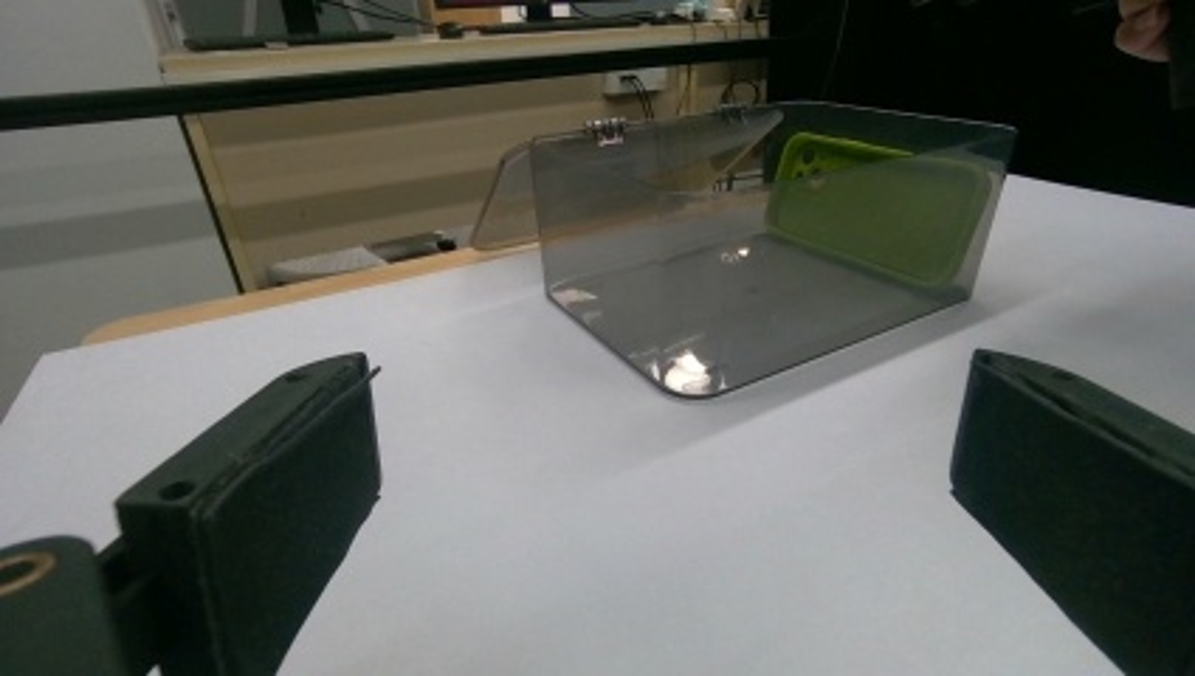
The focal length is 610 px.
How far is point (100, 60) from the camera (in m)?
1.014
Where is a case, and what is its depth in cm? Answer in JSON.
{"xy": [762, 232], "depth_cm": 26.0}
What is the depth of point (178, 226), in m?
1.183
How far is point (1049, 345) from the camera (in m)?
0.317
